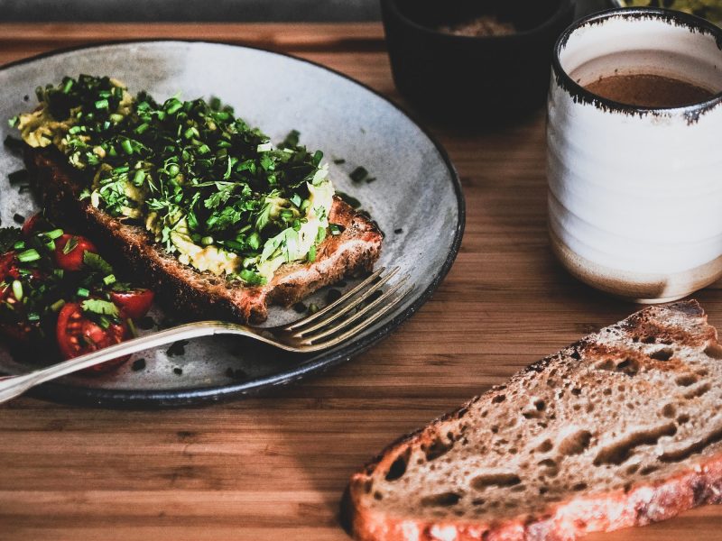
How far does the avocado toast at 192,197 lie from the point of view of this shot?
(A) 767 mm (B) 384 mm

B

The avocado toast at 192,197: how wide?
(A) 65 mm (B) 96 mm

A

